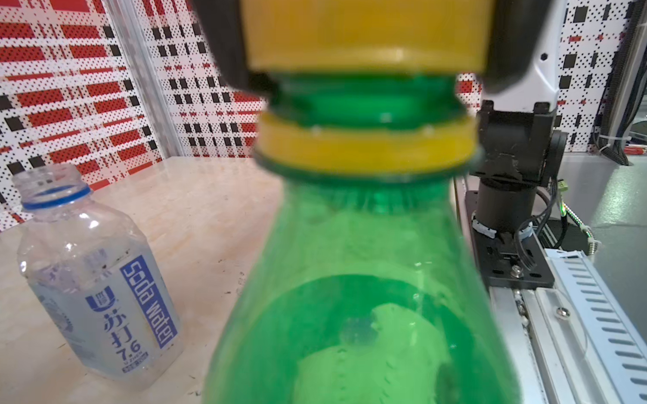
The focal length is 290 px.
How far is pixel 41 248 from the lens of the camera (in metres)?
0.20

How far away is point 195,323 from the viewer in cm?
29.7

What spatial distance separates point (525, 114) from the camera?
0.810ft

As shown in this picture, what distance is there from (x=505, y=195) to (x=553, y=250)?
0.339 ft

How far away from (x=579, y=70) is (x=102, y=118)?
993mm

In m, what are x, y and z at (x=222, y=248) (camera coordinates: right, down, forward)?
(-0.131, 0.060, 0.408)

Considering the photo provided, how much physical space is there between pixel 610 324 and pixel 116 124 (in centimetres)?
93.3

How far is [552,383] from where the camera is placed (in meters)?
0.19

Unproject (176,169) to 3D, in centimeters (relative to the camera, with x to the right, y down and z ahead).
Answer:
(-33.3, -6.8, 73.3)

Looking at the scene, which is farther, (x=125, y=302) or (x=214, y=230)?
(x=214, y=230)

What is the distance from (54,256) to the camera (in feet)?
0.65

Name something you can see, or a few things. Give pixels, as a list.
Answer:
- green bottle [362, 318]
- yellow ring [366, 149]

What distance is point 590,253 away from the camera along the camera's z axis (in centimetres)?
29.4

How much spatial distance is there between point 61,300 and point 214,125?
656 millimetres

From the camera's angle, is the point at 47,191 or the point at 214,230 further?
the point at 214,230

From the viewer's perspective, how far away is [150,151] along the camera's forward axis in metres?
0.82

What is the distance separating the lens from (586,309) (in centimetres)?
23.6

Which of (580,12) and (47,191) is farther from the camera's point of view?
(580,12)
